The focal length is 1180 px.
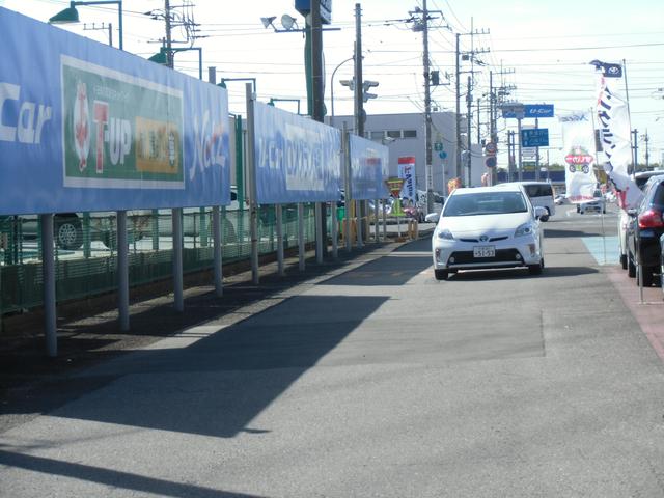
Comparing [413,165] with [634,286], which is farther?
[413,165]

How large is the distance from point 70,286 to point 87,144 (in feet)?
12.0

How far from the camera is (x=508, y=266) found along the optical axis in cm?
1967

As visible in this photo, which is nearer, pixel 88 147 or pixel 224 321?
pixel 88 147

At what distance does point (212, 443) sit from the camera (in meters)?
7.38

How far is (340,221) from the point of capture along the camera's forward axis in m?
40.9

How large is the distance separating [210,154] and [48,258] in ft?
19.7

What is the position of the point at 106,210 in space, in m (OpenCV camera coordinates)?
(-2.43, -0.42, 12.69)

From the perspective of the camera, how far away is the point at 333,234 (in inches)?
1196

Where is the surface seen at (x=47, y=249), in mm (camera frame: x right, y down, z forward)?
(-2859, 5, 11820)

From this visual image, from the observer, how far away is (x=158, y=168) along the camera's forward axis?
48.4 feet

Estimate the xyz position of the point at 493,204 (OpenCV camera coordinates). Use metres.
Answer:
(2.91, -0.79, 21.20)

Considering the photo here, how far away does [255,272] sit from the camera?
2105 centimetres

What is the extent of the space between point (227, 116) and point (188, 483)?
12.9m

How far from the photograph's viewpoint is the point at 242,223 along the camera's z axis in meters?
24.8

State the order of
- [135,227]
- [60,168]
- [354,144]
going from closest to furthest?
1. [60,168]
2. [135,227]
3. [354,144]

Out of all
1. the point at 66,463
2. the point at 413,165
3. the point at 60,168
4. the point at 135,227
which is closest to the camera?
the point at 66,463

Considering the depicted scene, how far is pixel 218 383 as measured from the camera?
983 centimetres

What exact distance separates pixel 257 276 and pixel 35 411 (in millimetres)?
12474

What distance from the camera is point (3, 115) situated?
10.1 meters

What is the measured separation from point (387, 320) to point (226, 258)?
968cm

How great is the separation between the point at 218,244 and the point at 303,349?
23.4 ft

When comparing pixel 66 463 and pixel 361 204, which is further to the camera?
pixel 361 204
